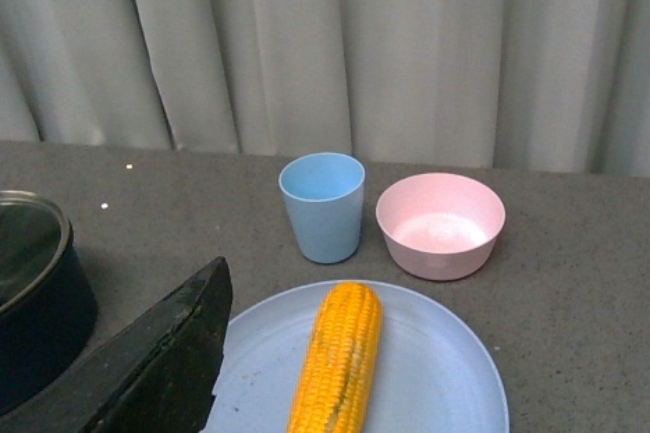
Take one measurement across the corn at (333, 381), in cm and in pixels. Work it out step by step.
Real span ≈ 4.6 cm
Opposite edges: (301, 374), (369, 389)
Apparent span = √((369 - 301)² + (389 - 374)²) = 70 px
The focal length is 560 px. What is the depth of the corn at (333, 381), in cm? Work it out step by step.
Distance = focal length × real span / apparent span = 560 × 4.6 / 70 = 36.8 cm
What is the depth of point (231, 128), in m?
0.684
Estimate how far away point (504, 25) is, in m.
0.603
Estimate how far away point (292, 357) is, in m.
0.420
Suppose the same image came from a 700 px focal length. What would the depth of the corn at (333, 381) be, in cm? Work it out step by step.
Distance = focal length × real span / apparent span = 700 × 4.6 / 70 = 46.0 cm
